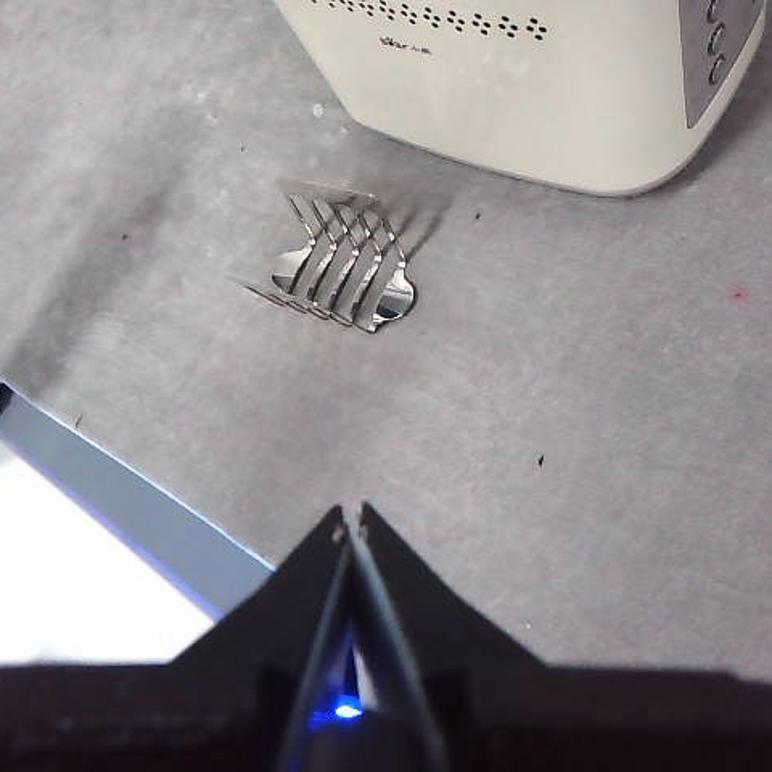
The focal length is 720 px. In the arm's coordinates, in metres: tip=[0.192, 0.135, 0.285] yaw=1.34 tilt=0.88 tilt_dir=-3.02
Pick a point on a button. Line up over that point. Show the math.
Button: pixel (716, 41)
Spot straight below the gripper: (565, 669)
Error right in the image ≈ 0.112 m
Error up in the image ≈ 0.267 m
Image right, in the arm's axes = (cos(yaw), sin(yaw)) = (cos(1.34), sin(1.34)) = (0.229, 0.973)
Image up, in the arm's axes = (-sin(yaw), cos(yaw)) = (-0.973, 0.229)
Move = error right × image right + error up × image up = 0.112 × (0.229, 0.973) + 0.267 × (-0.973, 0.229) = (-0.234, 0.170) m
New position = tip + move = (0.192, 0.135) + (-0.234, 0.170) = (-0.042, 0.305) m
Distance to move = √((-0.234)² + 0.170²) = 0.289 m
Lined up before the move (within 0.02 m)? 0.289 ≥ 0.02, so no
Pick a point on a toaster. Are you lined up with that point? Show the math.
Toaster: pixel (581, 95)
Spot straight below the gripper: (565, 669)
Error right in the image ≈ 0.049 m
Error up in the image ≈ 0.243 m
Image right, in the arm's axes = (cos(yaw), sin(yaw)) = (cos(1.34), sin(1.34)) = (0.229, 0.973)
Image up, in the arm's axes = (-sin(yaw), cos(yaw)) = (-0.973, 0.229)
Move = error right × image right + error up × image up = 0.049 × (0.229, 0.973) + 0.243 × (-0.973, 0.229) = (-0.225, 0.103) m
New position = tip + move = (0.192, 0.135) + (-0.225, 0.103) = (-0.033, 0.238) m
Distance to move = √((-0.225)² + 0.103²) = 0.247 m
Lined up (within 0.02 m)? 0.247 ≥ 0.02, so no
